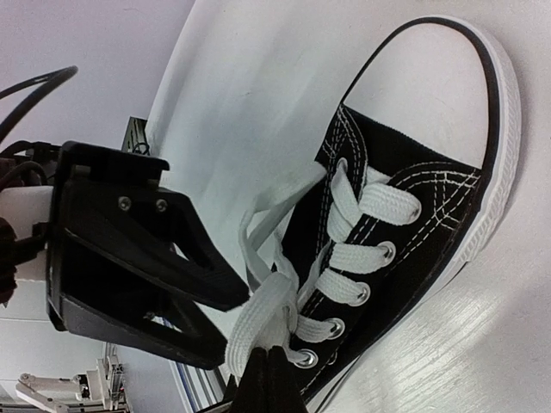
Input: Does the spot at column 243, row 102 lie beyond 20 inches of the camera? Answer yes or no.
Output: No.
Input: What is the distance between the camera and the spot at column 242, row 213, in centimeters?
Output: ~24.3 centimeters.
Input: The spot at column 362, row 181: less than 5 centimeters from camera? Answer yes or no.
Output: No.
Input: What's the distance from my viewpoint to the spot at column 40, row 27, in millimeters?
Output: ~358 millimeters.
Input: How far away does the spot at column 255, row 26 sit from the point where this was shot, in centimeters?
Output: ~25.9 centimeters.
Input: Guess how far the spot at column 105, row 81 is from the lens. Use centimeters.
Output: ~49.4 centimeters.
